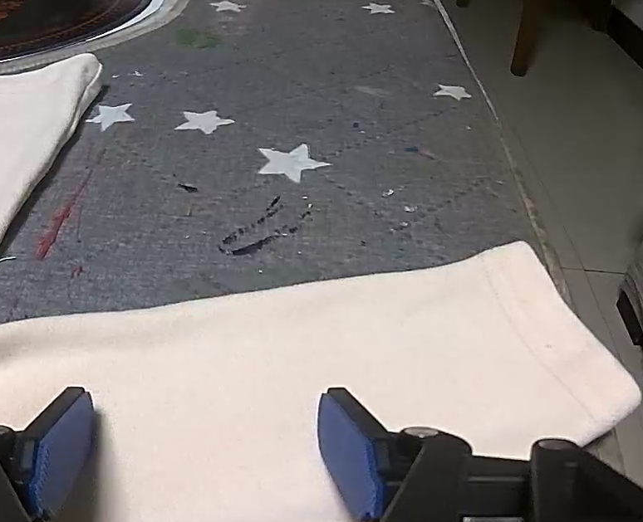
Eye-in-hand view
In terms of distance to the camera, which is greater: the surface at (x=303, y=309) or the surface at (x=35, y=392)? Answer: Between the surface at (x=303, y=309) and the surface at (x=35, y=392), the more distant from the lens is the surface at (x=303, y=309).
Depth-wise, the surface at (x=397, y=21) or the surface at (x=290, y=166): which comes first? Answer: Of the surface at (x=290, y=166) and the surface at (x=397, y=21), the one nearer the lens is the surface at (x=290, y=166).
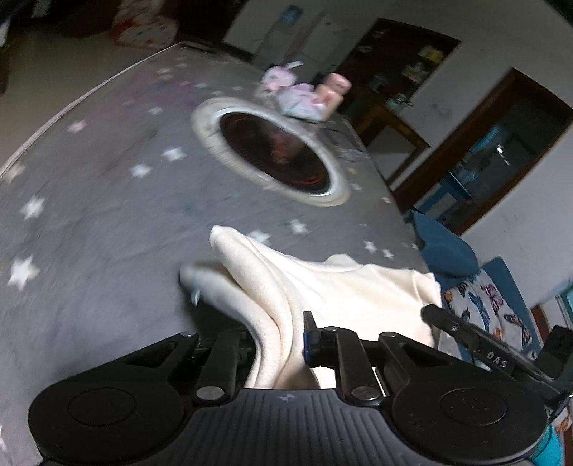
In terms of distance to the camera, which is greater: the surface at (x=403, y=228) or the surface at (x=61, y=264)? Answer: Between the surface at (x=403, y=228) and the surface at (x=61, y=264), the more distant from the lens is the surface at (x=403, y=228).
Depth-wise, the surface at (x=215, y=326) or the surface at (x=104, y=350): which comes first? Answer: Of the surface at (x=104, y=350) and the surface at (x=215, y=326), the one nearer the lens is the surface at (x=104, y=350).
